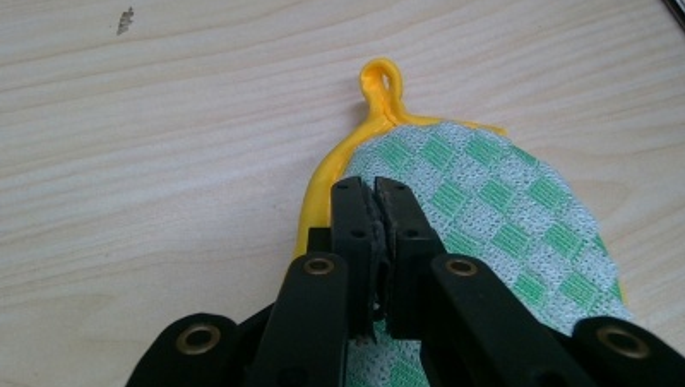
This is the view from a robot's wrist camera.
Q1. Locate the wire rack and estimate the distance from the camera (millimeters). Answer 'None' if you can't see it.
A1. None

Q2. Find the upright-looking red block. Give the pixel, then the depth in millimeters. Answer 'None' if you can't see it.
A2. None

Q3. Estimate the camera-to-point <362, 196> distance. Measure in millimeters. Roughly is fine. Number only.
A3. 99

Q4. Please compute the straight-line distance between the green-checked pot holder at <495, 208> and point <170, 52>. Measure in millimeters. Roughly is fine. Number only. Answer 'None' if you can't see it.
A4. 152

